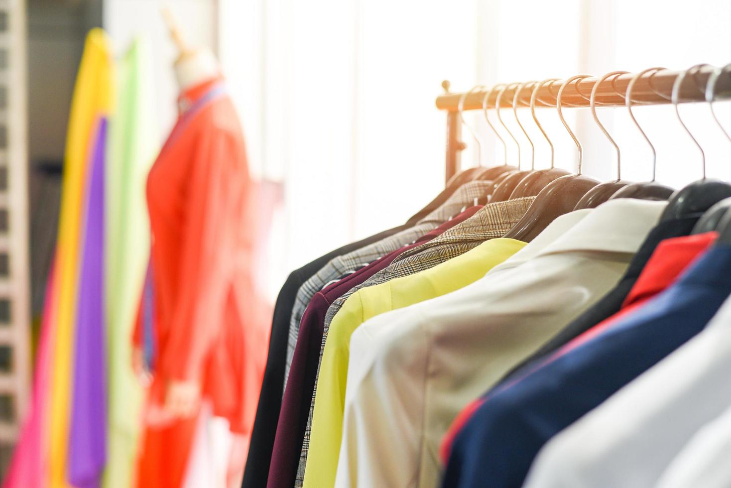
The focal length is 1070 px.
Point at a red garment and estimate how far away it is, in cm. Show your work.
Position in the image: (634, 300)
Edge pixels: (439, 449), (715, 232)
Apparent size = sqrt((715 - 439)^2 + (449 - 232)^2) = 351 px
Real size: about 29.7 cm
Depth = focal length * real size / apparent size = 1070 * 29.7 / 351 = 90.5 cm
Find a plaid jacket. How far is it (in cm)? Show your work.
Position in the image: (376, 253)
Edge pixels: (290, 320), (488, 181)
Apparent size = sqrt((488 - 290)^2 + (320 - 181)^2) = 242 px
Real size: about 30.0 cm
Depth = focal length * real size / apparent size = 1070 * 30.0 / 242 = 132.6 cm
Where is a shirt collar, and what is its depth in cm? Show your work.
Position in the image: (610, 227)
Edge pixels: (539, 253), (666, 205)
Apparent size = sqrt((666 - 539)^2 + (253 - 205)^2) = 136 px
Real size: about 12.7 cm
Depth = focal length * real size / apparent size = 1070 * 12.7 / 136 = 99.9 cm
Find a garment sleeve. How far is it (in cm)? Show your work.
Position in the image: (204, 253)
Edge pixels: (184, 378), (223, 131)
Apparent size = sqrt((223 - 184)^2 + (378 - 131)^2) = 250 px
Real size: about 53.2 cm
Depth = focal length * real size / apparent size = 1070 * 53.2 / 250 = 227.7 cm
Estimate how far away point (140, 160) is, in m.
2.745
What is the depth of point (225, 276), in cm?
231.9
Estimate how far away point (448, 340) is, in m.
0.970
